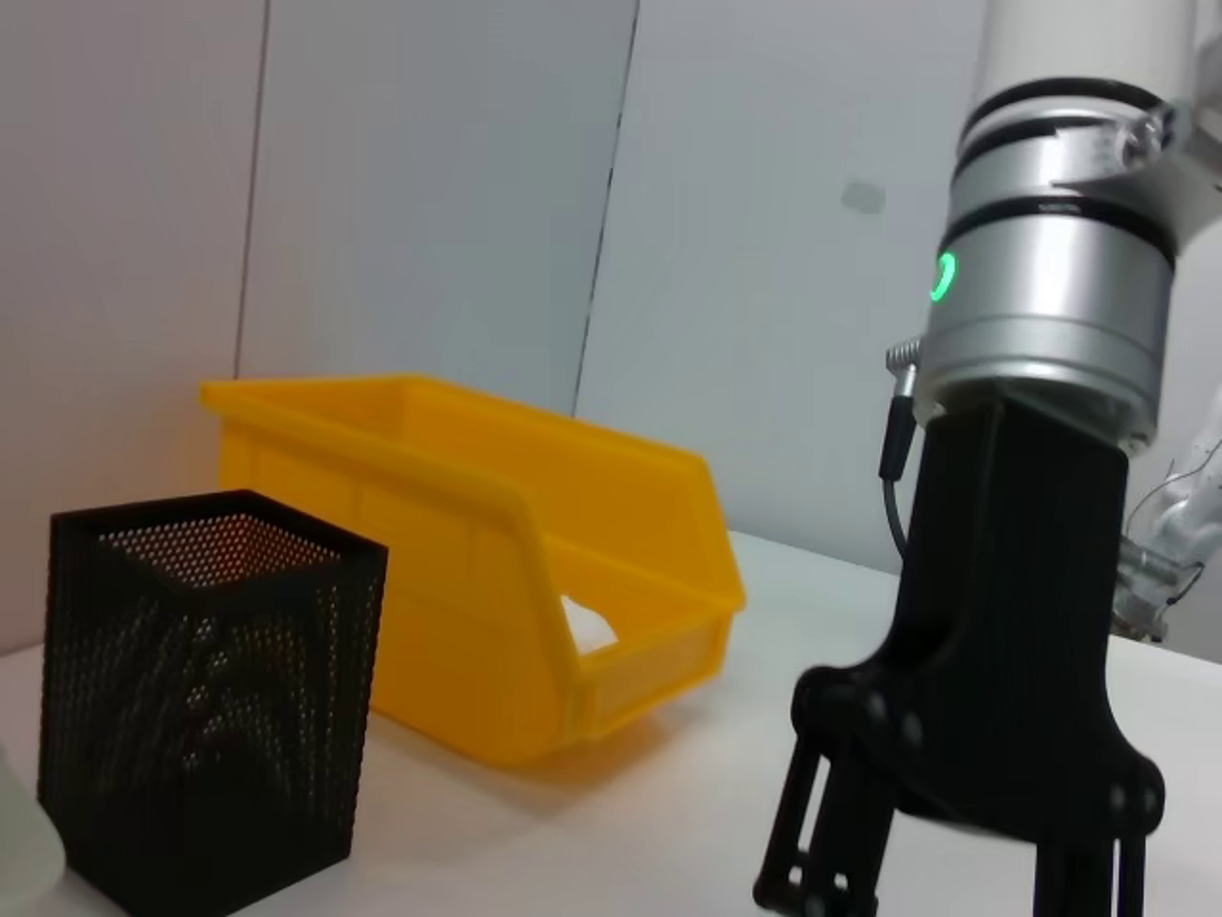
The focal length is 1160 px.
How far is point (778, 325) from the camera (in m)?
0.90
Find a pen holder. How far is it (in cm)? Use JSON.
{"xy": [203, 705], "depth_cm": 32.6}
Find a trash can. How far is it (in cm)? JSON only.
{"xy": [478, 535], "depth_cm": 44.7}
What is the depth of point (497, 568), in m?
0.44
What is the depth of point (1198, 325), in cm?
238.7
